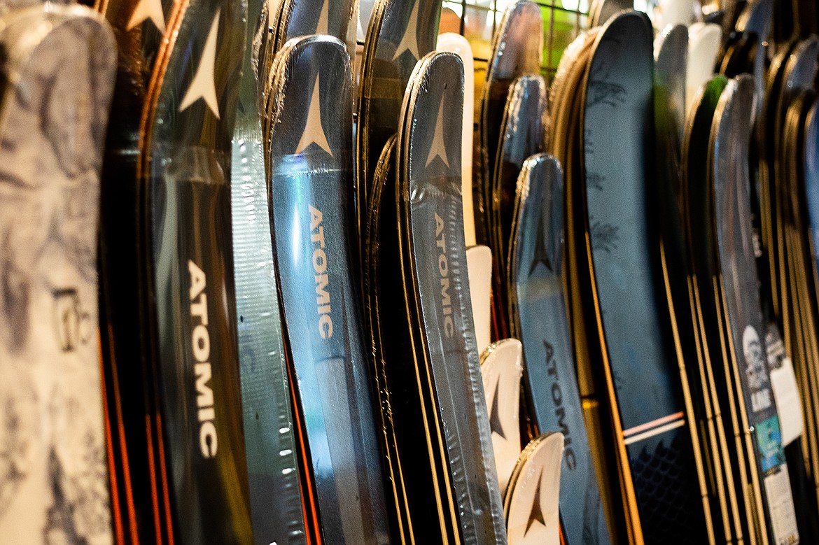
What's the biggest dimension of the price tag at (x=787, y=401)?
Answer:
12 cm.
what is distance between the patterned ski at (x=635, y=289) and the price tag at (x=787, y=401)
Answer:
34 cm.
